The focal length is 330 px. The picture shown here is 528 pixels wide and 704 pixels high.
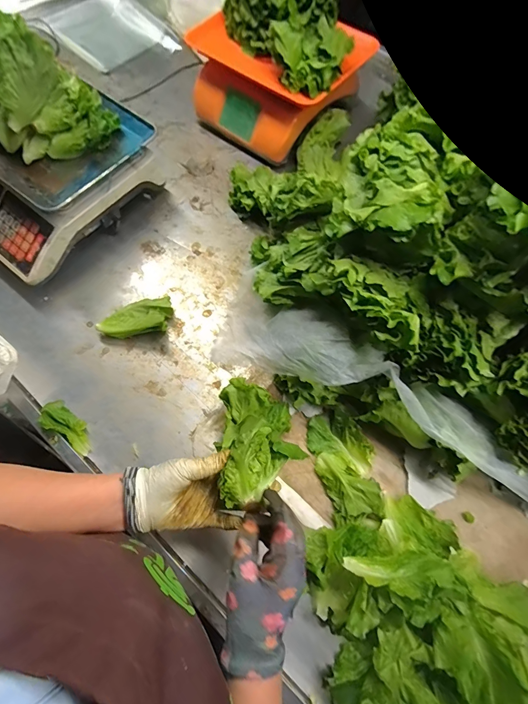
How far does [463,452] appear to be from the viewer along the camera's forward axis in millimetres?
427

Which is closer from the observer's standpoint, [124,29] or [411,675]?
[411,675]

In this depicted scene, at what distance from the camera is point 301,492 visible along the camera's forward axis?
462 mm

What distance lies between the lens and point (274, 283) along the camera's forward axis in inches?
19.51

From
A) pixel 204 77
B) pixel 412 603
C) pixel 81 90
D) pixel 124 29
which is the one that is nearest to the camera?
pixel 412 603

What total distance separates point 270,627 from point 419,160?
50.8 centimetres

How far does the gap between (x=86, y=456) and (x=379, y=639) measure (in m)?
0.432

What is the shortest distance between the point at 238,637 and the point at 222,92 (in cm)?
83.9

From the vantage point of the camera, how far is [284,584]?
0.265 metres

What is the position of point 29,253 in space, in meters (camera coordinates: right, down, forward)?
(-0.384, -0.157, 0.513)

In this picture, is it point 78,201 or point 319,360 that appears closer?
point 319,360

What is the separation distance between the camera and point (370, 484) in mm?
443

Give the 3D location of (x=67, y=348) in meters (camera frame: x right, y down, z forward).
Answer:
(-0.320, -0.002, 0.501)

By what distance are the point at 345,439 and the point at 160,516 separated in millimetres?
283

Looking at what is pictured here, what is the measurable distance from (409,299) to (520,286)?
94 millimetres

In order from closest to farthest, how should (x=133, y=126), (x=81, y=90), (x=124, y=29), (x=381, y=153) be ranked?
(x=381, y=153) < (x=81, y=90) < (x=133, y=126) < (x=124, y=29)

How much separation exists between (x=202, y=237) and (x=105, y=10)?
697mm

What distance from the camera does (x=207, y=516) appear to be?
35.3cm

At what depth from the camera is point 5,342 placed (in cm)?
42.4

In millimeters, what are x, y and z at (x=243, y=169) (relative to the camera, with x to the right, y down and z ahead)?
(-44, -311, 614)

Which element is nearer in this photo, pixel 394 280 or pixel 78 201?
pixel 394 280

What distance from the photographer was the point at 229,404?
1.457 ft

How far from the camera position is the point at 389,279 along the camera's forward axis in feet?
1.340
